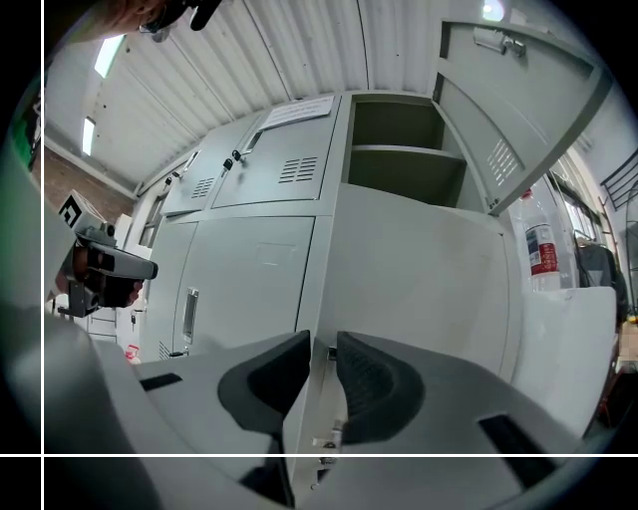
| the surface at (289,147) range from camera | 280 millimetres |
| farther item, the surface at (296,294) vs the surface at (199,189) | the surface at (199,189) |
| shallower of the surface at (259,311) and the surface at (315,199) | the surface at (259,311) |
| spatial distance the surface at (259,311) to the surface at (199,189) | 383 millimetres |
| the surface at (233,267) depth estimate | 227 millimetres |
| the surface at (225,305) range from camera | 211 millimetres |
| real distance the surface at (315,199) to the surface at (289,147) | 170 millimetres |
